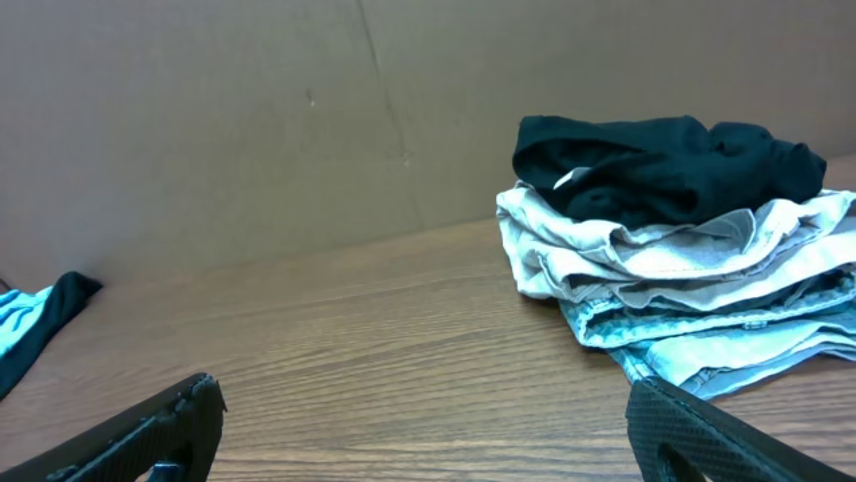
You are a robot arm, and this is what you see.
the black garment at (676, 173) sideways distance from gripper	Right by 17.5 centimetres.
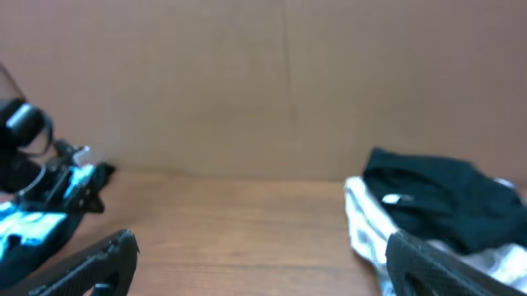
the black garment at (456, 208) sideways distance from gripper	Right by 26.2 centimetres.
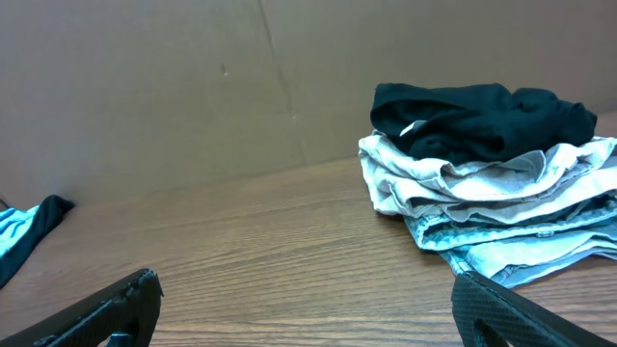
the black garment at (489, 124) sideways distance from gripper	Right by 17.6 centimetres.
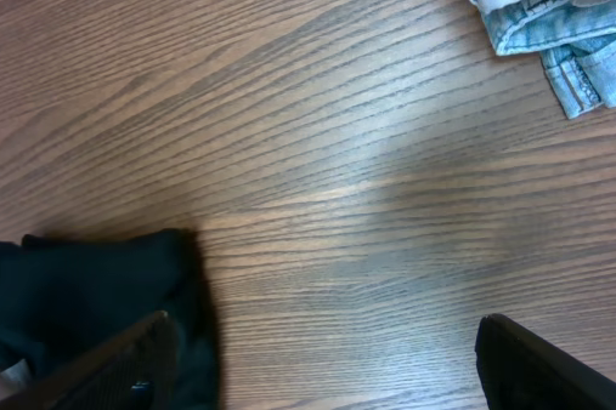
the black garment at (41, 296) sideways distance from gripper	Left by 23.6 centimetres.
